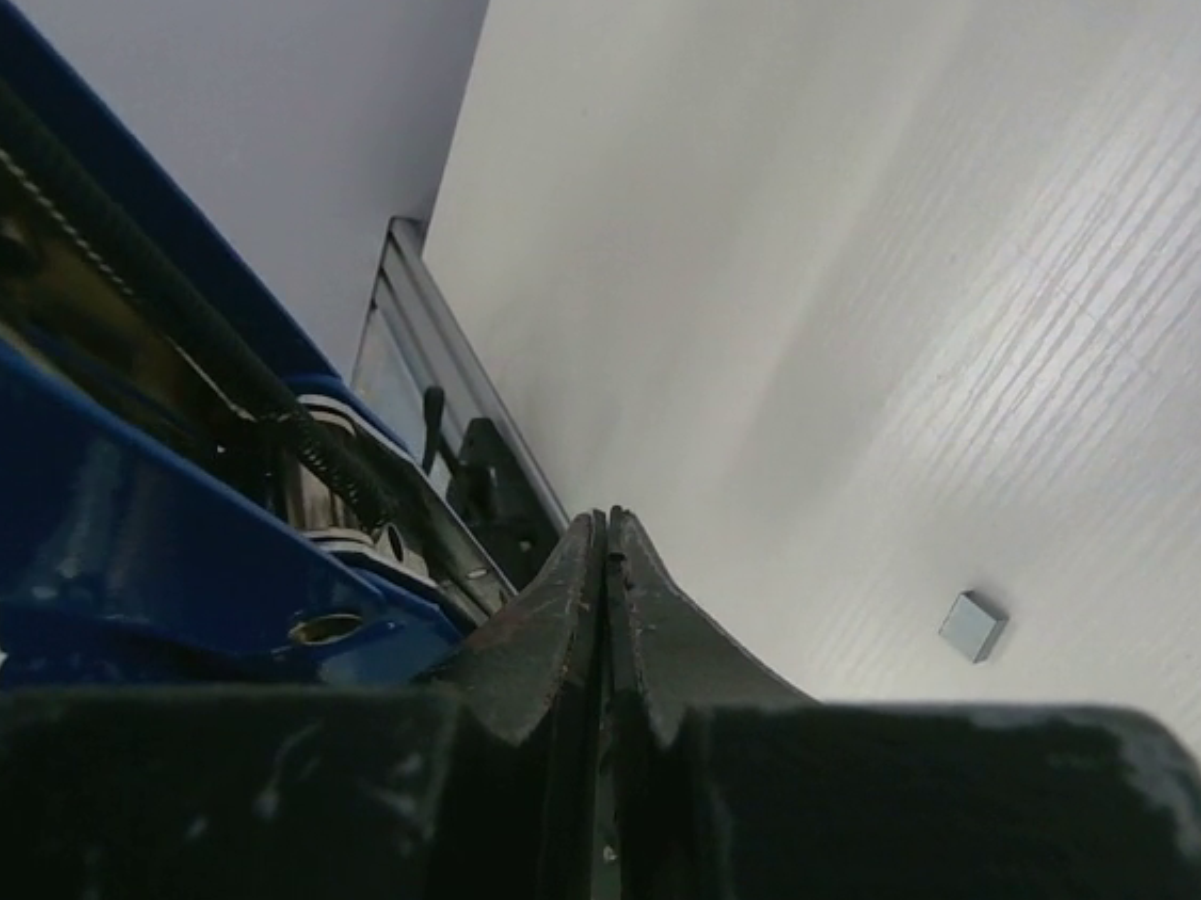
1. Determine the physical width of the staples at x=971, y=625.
14 mm.
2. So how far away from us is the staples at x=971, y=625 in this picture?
228 mm.
